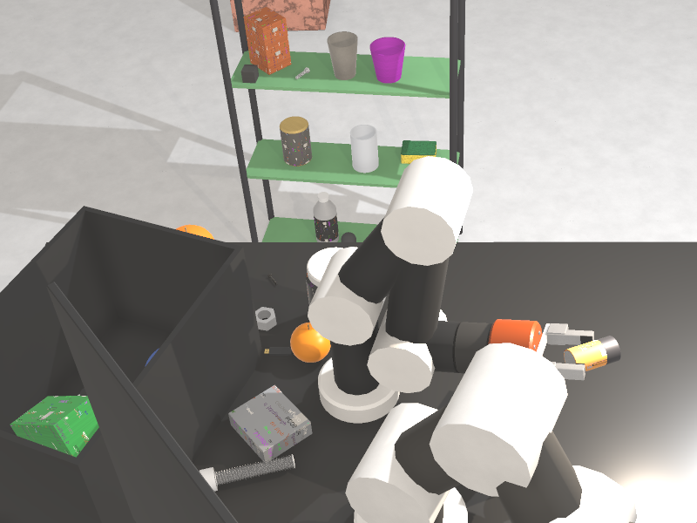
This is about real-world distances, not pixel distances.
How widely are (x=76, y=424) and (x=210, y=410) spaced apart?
0.191 meters

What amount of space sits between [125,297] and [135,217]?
56.65 inches

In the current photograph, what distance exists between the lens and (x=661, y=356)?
1.443 meters

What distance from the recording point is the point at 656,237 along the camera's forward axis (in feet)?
8.906

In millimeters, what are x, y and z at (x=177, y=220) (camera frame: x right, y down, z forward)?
(-495, -120, 2906)

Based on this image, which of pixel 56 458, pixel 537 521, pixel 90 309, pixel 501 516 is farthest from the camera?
pixel 90 309

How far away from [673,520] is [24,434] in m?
0.833

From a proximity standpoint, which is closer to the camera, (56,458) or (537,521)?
(537,521)

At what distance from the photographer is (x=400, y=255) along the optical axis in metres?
1.159

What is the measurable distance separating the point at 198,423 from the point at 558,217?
5.549ft

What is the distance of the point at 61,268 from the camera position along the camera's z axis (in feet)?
4.614

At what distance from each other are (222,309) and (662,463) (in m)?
0.610

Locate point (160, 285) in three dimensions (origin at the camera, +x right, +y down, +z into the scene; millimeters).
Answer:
(-275, 35, 1469)

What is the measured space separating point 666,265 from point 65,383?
93.9 centimetres

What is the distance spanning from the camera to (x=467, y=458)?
1003mm

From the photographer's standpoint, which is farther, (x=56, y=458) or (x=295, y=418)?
(x=295, y=418)

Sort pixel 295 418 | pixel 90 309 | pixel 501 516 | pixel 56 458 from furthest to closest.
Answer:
pixel 90 309, pixel 295 418, pixel 501 516, pixel 56 458

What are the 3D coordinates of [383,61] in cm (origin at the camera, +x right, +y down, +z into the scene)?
(8.1, -45.8, 230.1)

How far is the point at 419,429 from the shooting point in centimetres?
109.7

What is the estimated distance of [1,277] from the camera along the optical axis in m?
2.772

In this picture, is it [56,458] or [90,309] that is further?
[90,309]

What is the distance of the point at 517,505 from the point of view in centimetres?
99.8

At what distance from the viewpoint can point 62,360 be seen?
4.789 feet
